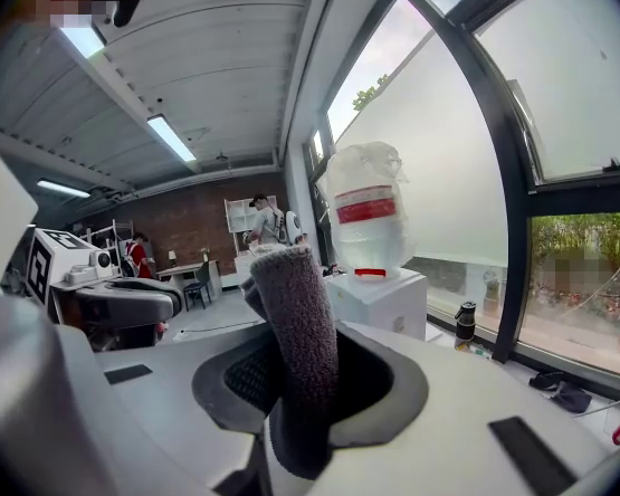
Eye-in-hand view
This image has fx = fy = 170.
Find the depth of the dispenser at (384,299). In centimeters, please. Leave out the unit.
48.6
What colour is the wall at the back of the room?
The back wall is brown.
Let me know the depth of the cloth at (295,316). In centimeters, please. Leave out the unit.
7.1
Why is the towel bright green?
It's grey, not green.
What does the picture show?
A wide-angle view of a workshop-like room with a gripper holding a rolled grey towel, a large wrapped water bottle on a white stand, people in the background and big windows on the right.
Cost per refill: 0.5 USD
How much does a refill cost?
A refill costs 0.5 USD.
